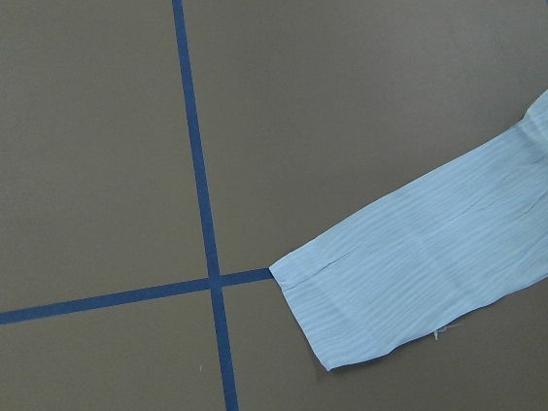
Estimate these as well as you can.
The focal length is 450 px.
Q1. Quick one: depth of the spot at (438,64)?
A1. 18.0 in

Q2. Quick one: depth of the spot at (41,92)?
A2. 17.0 in

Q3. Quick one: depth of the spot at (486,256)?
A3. 15.7 in

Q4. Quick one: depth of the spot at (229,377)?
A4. 14.4 in

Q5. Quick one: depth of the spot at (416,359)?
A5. 14.9 in

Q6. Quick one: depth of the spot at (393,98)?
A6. 17.5 in

